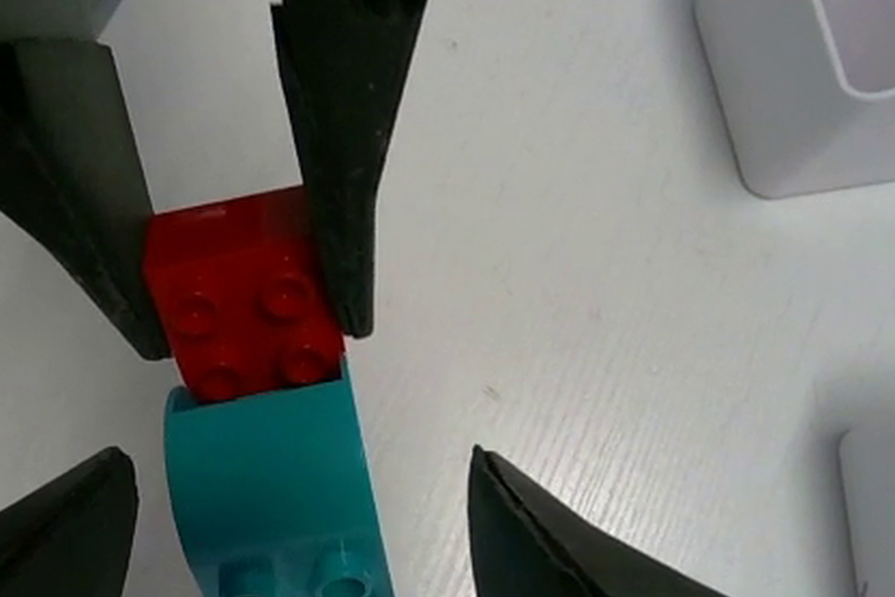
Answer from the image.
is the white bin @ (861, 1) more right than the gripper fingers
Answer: yep
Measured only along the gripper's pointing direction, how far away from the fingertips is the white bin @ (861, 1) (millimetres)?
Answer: 219 mm
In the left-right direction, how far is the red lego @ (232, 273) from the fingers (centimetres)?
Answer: left: 1.2 cm
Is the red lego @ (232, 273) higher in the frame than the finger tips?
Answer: yep
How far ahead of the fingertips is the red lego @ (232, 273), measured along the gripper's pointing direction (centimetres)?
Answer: 2.4 cm
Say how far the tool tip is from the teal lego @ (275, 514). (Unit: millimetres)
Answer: 17 mm
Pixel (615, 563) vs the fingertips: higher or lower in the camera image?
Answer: lower
